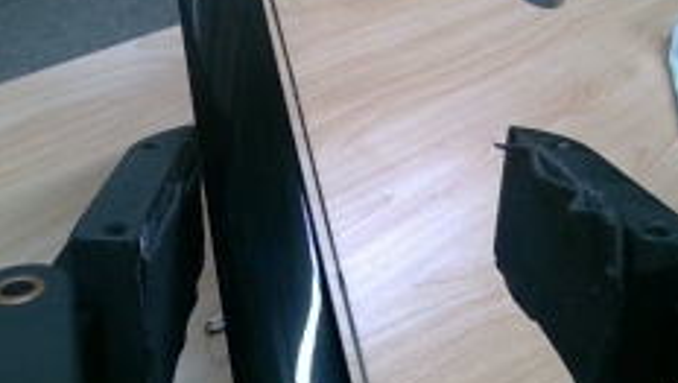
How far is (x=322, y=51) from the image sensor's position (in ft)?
1.544

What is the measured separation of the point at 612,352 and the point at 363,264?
1.048 ft

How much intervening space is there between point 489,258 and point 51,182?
0.279 metres

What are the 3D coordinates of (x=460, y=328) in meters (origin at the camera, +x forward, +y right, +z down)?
(0.391, 0.072, 0.082)

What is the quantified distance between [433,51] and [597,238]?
0.434 m

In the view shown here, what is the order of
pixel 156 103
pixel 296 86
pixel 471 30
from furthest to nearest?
pixel 471 30 → pixel 296 86 → pixel 156 103

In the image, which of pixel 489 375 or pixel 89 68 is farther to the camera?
pixel 89 68

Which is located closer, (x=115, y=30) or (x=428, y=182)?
(x=428, y=182)

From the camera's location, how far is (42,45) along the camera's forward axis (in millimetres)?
1175

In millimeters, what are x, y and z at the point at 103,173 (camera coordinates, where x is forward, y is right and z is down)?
(384, -146, -11)

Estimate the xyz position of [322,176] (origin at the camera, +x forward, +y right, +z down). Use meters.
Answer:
(0.419, -0.011, -0.010)

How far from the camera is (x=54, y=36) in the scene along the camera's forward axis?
119.1cm

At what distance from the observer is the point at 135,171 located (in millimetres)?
88

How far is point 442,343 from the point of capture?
1.260 feet

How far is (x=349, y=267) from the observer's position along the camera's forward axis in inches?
15.46

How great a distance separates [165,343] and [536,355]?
353mm

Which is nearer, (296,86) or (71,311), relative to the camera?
(71,311)

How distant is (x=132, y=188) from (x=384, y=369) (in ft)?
1.008

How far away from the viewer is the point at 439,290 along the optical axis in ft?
1.312

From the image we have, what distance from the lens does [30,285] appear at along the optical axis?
6.9 cm

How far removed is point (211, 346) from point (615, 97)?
36.8 centimetres

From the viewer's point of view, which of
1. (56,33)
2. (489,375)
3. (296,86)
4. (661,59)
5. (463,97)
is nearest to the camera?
(489,375)

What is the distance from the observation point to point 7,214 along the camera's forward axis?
35.7 cm
